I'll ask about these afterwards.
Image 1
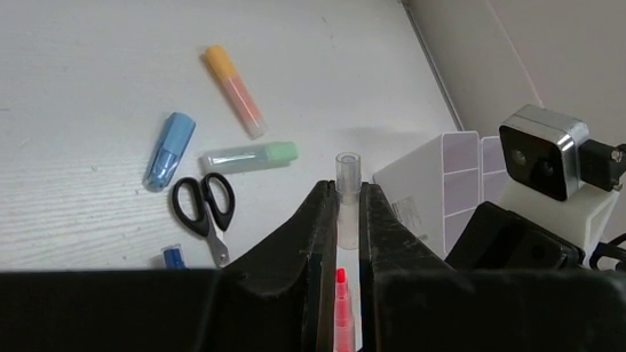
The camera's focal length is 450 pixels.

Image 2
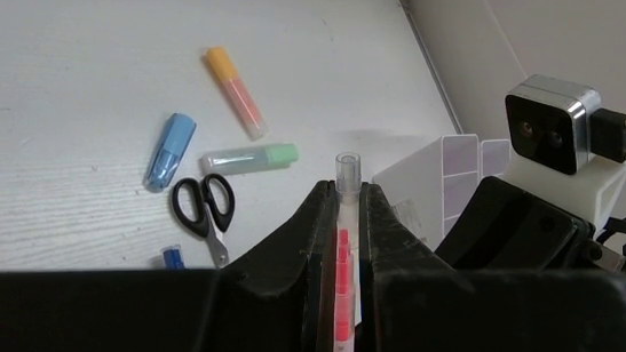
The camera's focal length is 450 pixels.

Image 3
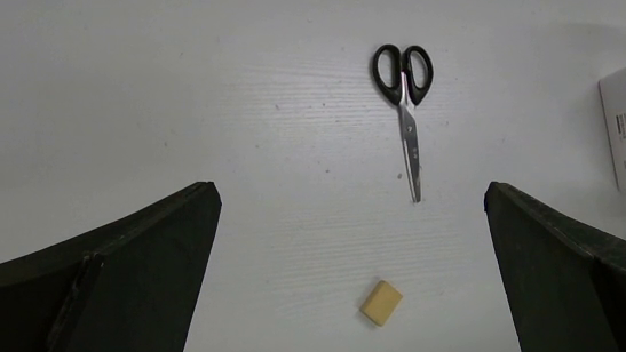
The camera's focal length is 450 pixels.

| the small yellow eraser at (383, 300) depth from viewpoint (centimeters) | 38.7 |
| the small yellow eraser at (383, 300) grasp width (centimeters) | 2.5 |
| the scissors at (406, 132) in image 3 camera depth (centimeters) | 43.8 |
